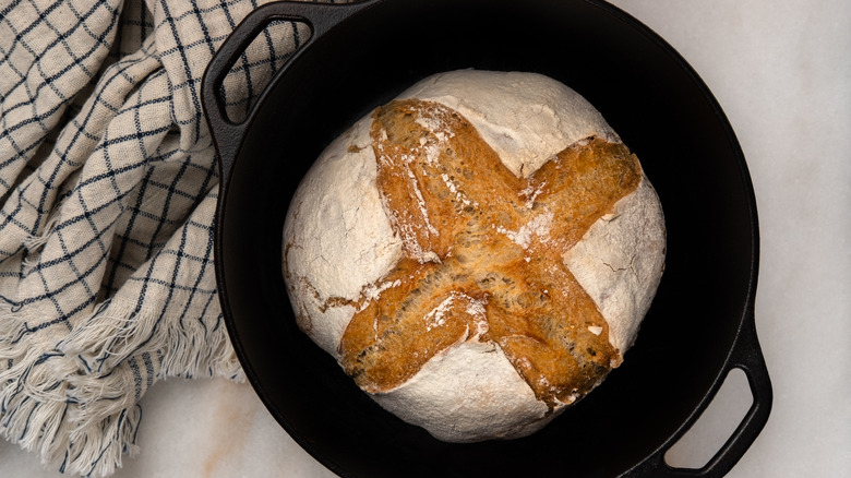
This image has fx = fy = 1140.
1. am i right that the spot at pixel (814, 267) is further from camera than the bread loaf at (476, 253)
Yes
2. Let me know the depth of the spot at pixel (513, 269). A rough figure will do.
24 in
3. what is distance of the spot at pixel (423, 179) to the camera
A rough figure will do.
23 in
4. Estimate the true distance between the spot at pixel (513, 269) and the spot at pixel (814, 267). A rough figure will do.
9 in
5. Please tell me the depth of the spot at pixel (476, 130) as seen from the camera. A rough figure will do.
24 in
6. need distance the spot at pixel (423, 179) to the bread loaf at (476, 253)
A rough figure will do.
2 in
